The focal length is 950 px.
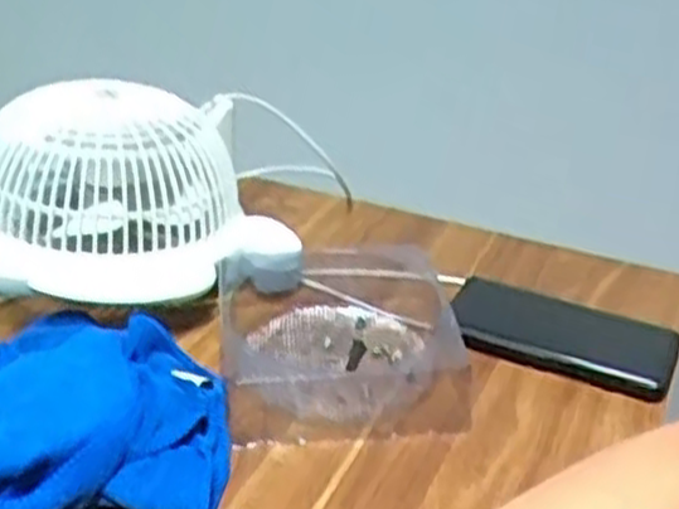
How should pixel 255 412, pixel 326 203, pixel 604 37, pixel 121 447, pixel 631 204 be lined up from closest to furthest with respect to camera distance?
pixel 604 37 → pixel 121 447 → pixel 255 412 → pixel 631 204 → pixel 326 203

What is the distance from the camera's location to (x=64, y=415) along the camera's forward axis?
57.7 cm

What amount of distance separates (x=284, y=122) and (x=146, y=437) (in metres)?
0.389

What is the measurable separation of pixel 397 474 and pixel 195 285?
239mm

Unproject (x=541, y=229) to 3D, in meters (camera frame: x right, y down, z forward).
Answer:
(0.197, -0.024, 0.930)

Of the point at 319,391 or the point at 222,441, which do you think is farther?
the point at 319,391

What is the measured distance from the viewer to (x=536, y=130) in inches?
28.52

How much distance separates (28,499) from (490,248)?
0.517m

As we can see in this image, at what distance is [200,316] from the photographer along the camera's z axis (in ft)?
2.600

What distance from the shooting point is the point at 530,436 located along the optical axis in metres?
0.641

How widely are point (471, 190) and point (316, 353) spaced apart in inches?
9.70

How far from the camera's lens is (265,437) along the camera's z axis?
64.7cm

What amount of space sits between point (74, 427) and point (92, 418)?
0.011 meters

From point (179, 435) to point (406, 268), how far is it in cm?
29.1

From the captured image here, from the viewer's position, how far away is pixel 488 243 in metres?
0.921

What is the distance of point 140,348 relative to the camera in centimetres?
65.4

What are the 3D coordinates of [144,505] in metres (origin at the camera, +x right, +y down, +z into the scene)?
(-0.115, 0.149, 0.562)

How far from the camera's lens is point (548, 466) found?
628 mm

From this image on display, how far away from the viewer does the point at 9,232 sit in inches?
28.41

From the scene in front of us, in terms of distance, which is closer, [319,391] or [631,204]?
[319,391]

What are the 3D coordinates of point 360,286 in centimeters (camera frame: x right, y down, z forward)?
(1.8, 2.7, 80.3)

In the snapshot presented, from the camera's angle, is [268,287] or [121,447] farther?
[268,287]

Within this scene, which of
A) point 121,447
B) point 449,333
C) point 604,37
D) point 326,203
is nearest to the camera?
point 604,37
